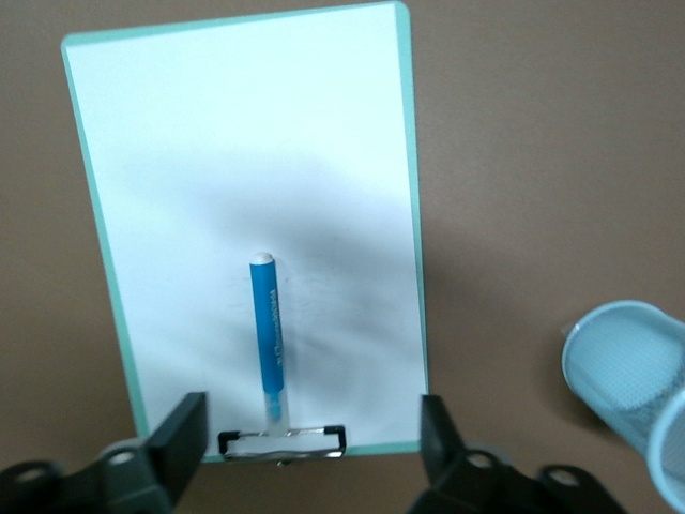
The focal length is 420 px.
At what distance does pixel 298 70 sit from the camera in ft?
0.859

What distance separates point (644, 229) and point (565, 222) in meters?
0.053

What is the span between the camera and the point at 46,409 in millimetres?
316

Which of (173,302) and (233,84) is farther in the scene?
(173,302)

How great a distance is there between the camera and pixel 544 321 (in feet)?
0.949

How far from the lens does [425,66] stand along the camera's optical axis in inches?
10.25

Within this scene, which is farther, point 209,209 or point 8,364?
point 8,364

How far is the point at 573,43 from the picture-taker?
25.5cm

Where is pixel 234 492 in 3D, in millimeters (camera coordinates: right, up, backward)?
(-87, -184, -324)

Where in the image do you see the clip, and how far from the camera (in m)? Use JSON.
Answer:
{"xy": [284, 442], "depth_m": 0.307}

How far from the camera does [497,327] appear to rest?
0.291m

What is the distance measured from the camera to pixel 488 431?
0.306 metres

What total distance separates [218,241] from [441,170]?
157mm

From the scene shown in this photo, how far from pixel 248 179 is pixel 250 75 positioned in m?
0.066

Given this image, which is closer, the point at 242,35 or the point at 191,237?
the point at 242,35

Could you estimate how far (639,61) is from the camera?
0.256 m

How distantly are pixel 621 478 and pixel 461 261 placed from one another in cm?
21.0

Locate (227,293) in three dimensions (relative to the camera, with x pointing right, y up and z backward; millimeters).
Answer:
(-83, -25, -291)
